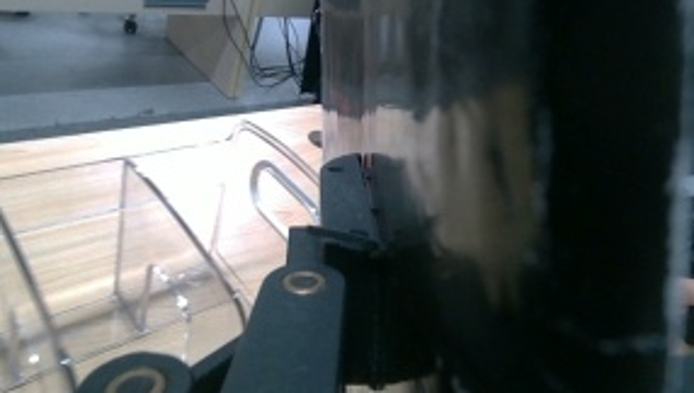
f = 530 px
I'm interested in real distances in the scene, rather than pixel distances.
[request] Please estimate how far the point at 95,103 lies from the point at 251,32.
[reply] ~0.58 m
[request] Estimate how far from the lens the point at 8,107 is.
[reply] ~1.51 m
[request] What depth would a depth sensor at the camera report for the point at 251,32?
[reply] ~1.85 m
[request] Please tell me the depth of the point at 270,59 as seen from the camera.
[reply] ~2.11 m
